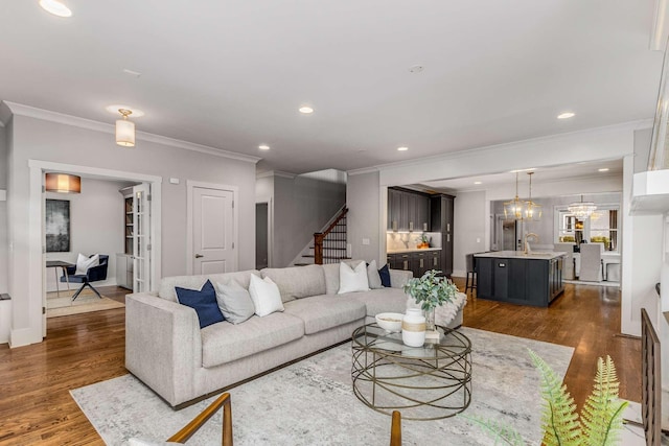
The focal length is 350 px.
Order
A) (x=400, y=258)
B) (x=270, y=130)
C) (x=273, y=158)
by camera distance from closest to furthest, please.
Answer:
(x=270, y=130)
(x=273, y=158)
(x=400, y=258)

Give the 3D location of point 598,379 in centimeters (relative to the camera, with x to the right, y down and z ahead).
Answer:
(61, 36, 81)

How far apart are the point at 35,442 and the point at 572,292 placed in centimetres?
889

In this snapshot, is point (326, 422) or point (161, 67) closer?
point (326, 422)

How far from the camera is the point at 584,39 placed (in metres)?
2.46

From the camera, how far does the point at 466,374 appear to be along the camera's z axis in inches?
109

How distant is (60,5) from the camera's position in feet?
7.07

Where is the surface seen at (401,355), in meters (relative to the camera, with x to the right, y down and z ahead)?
(0.49, 0.96, 2.52)

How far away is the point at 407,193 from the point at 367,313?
16.4ft

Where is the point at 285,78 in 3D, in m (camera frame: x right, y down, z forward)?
(-0.43, -1.29, 3.12)

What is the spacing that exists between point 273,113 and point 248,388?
2.84 meters

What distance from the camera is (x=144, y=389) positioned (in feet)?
9.36

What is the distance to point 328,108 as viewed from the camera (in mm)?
3830

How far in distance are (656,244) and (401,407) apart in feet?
12.5

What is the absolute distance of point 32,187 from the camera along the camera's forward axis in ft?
13.1

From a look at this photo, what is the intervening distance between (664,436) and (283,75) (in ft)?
10.6

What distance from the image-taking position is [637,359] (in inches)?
143

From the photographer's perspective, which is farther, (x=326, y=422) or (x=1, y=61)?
(x=1, y=61)

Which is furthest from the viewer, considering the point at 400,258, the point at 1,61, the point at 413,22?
the point at 400,258

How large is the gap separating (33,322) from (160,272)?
57.5 inches

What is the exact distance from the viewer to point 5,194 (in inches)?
173

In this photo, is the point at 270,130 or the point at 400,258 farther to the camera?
the point at 400,258

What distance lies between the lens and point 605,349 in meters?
3.94
